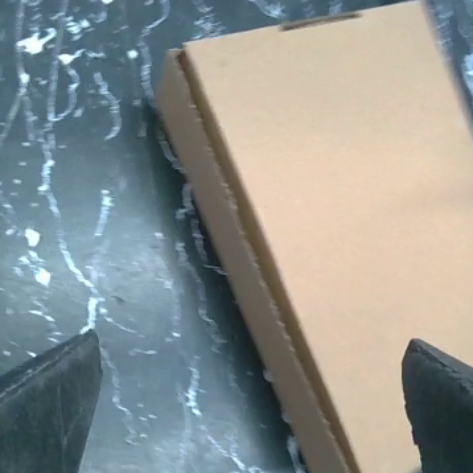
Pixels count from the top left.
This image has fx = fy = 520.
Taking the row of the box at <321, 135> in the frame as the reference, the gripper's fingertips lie below it.
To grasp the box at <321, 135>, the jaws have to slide right.
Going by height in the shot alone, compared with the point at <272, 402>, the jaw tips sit higher.
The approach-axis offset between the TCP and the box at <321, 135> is 167 millimetres.
